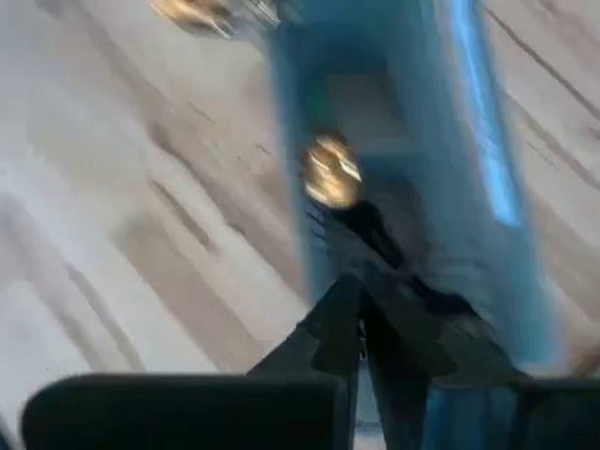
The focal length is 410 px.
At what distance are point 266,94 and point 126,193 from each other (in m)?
0.159

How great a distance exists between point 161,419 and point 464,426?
0.113 feet

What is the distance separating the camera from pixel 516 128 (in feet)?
1.104

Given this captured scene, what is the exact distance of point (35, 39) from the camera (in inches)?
16.39

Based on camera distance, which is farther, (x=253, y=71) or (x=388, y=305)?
(x=253, y=71)

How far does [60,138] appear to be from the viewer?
1.321ft

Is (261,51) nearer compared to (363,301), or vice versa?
(363,301)

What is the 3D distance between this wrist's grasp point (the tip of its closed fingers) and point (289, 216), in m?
0.254

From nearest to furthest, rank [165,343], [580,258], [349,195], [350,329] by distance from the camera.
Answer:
[350,329] → [349,195] → [580,258] → [165,343]

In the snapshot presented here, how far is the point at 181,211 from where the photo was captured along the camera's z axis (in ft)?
1.236

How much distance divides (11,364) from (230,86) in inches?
12.88

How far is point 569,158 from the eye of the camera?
1.071 feet

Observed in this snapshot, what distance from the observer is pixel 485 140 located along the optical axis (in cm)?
14.8

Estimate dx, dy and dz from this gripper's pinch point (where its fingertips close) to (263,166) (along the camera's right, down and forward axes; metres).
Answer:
(-0.050, -0.070, 0.259)

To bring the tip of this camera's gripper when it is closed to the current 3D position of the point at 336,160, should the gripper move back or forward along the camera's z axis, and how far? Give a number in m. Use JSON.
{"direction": "forward", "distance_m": 0.127}

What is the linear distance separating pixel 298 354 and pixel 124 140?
381 millimetres

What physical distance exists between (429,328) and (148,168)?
361 millimetres

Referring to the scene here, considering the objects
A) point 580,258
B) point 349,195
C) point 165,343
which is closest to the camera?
point 349,195

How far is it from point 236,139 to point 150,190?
3.67 inches

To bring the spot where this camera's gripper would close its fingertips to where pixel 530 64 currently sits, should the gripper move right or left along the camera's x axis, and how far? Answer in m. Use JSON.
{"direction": "right", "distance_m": 0.184}

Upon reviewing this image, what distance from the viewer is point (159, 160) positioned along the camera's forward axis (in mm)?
385

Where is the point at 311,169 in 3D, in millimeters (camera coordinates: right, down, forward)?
(7, -32, 236)

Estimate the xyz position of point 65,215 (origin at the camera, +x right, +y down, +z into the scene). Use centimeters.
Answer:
(-22.1, -0.9, 39.5)

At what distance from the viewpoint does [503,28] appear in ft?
1.135

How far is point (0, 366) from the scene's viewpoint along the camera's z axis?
1.288 feet

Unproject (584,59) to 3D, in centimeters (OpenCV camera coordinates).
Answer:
(24.4, -14.2, 33.0)

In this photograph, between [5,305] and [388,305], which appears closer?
[388,305]
